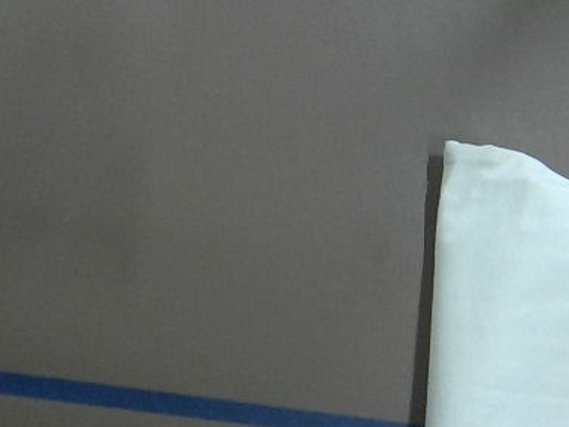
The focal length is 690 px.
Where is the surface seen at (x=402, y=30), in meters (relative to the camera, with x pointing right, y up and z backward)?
(0.067, 0.104, -0.394)

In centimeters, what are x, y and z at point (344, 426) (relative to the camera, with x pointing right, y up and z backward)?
(2.8, -9.9, -32.8)

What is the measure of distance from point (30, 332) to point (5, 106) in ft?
0.370

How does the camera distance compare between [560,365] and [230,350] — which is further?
[560,365]

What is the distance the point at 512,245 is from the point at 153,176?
190mm

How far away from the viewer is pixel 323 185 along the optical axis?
0.359 metres

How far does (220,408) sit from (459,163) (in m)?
0.179

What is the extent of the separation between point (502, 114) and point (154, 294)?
8.48 inches

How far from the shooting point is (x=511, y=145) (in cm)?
38.7

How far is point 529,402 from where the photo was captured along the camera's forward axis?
0.347 metres

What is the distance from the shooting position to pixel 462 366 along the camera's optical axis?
346 mm

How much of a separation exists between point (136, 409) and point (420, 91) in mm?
223

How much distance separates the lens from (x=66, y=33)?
35.7 centimetres

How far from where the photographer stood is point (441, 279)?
35.7cm

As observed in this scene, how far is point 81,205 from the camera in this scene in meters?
0.334

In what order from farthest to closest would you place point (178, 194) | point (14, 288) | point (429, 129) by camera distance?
point (429, 129) → point (178, 194) → point (14, 288)

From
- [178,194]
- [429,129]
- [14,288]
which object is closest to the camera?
[14,288]

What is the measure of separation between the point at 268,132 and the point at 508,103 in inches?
5.49

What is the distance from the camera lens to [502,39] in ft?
1.328

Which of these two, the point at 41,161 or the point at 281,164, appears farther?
the point at 281,164

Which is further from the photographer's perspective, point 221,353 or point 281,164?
point 281,164

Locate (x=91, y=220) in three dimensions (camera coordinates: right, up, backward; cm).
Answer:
(-9.3, -0.3, -33.3)

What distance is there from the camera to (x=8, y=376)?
1.007 feet
